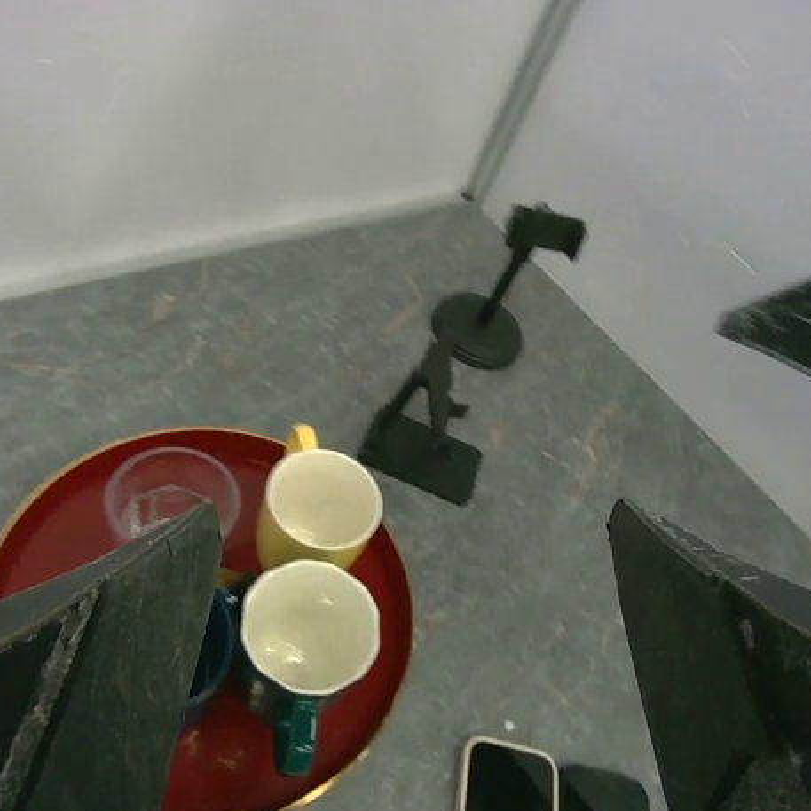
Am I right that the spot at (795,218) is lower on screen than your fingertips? No.
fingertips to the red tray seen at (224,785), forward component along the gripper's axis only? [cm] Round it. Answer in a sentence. Ignoring sideways offset, the red tray is ahead of the fingertips along the gripper's pointing direction by 3 cm.
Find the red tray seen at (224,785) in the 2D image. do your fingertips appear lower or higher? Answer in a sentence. In the 2D image, the fingertips appear higher than the red tray seen at (224,785).
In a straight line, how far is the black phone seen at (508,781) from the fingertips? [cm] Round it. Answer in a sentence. The Euclidean distance from the gripper fingertips to the black phone seen at (508,781) is 43 cm.
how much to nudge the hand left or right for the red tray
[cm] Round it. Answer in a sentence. Seen from the wrist camera, the red tray is offset from the fingertips by 13 cm left.
